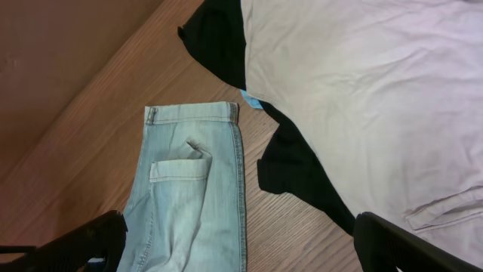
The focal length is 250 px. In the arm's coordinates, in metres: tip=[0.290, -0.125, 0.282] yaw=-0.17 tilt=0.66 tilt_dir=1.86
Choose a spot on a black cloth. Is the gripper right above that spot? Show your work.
Black cloth: at (290, 170)
Going straight down, the gripper lands at: (301, 187)
Gap right in the image ≈ -0.013 m
Gap up in the image ≈ 0.024 m
Image right, in the arm's axes = (cos(yaw), sin(yaw)) = (cos(-0.17), sin(-0.17)) = (0.986, -0.169)
Image up, in the arm's axes = (-sin(yaw), cos(yaw)) = (0.169, 0.986)
Move = gap right × image right + gap up × image up = -0.013 × (0.986, -0.169) + 0.024 × (0.169, 0.986) = (-0.009, 0.026) m
New position = tip + move = (0.290, -0.125) + (-0.009, 0.026) = (0.281, -0.099) m
Distance to move = √((-0.009)² + 0.026²) = 0.028 m
Lined up (within 0.02 m)? 0.028 ≥ 0.02, so no
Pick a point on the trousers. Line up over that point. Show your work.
Trousers: at (185, 210)
Going straight down, the gripper lands at: (301, 187)
Gap right in the image ≈ -0.202 m
Gap up in the image ≈ -0.047 m
Image right, in the arm's axes = (cos(yaw), sin(yaw)) = (cos(-0.17), sin(-0.17)) = (0.986, -0.169)
Image up, in the arm's axes = (-sin(yaw), cos(yaw)) = (0.169, 0.986)
Move = gap right × image right + gap up × image up = -0.202 × (0.986, -0.169) + (-0.047) × (0.169, 0.986) = (-0.207, -0.012) m
New position = tip + move = (0.290, -0.125) + (-0.207, -0.012) = (0.083, -0.137) m
Distance to move = √((-0.207)² + (-0.012)²) = 0.207 m
Already lined up (within 0.02 m)? 0.207 ≥ 0.02, so no
